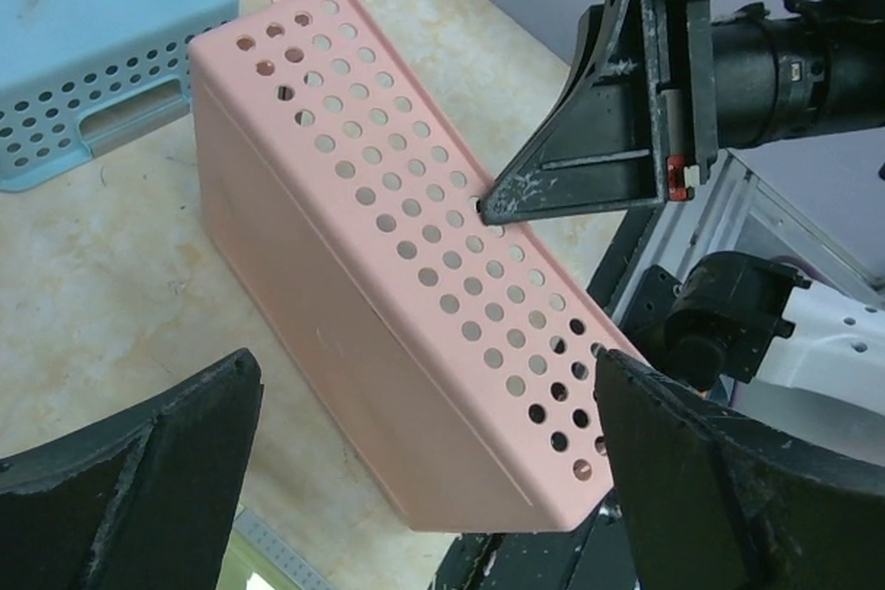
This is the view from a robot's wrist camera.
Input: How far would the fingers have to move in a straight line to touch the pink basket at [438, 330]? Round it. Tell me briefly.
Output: Around 9 centimetres to the pink basket at [438, 330].
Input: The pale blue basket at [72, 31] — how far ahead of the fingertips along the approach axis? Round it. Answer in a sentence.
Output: I'd say 26 centimetres.
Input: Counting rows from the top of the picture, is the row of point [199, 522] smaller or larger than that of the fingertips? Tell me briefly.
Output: The row number is larger for point [199, 522].
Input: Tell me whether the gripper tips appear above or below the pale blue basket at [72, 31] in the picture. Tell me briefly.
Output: In the picture, the gripper tips are below the pale blue basket at [72, 31].
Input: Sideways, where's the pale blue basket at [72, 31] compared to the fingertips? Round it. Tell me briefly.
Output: 22 centimetres left, more or less.
